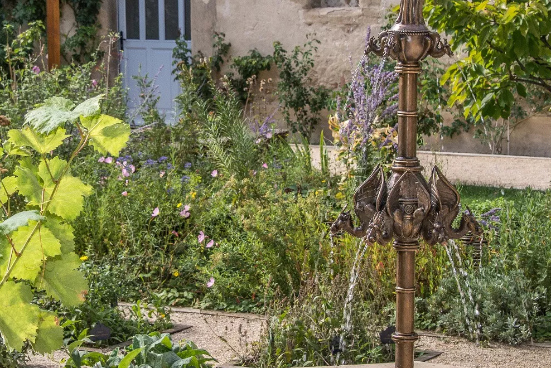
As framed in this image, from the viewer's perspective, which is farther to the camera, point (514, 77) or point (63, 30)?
point (63, 30)

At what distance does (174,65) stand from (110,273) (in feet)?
22.6

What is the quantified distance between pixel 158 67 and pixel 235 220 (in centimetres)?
659

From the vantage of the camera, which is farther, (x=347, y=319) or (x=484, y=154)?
(x=484, y=154)

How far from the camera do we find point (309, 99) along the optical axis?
10.5m

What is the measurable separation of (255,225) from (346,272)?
0.58 m

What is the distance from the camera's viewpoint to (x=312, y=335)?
3994 mm

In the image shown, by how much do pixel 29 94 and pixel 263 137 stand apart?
5.46 ft

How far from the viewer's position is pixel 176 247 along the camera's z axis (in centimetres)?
560

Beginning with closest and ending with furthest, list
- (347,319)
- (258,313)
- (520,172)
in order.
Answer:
(347,319) → (258,313) → (520,172)

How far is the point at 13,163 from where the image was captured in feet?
18.1

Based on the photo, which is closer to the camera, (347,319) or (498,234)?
(347,319)

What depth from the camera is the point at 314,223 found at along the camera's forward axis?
5.28 m

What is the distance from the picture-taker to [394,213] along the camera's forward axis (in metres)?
2.22

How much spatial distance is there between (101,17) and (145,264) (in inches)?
271

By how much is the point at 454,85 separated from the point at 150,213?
2.02 m

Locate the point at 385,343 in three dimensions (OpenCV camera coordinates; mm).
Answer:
(409, 600, 3840)

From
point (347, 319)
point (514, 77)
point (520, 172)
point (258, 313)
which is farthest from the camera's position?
point (520, 172)

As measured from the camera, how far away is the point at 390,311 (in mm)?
4658

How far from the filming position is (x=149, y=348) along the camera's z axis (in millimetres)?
3826

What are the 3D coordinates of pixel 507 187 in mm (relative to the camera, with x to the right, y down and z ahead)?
(1792, 23, 7926)

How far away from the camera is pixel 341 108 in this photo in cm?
744

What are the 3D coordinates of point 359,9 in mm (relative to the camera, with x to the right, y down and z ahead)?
(856, -1788, 10223)
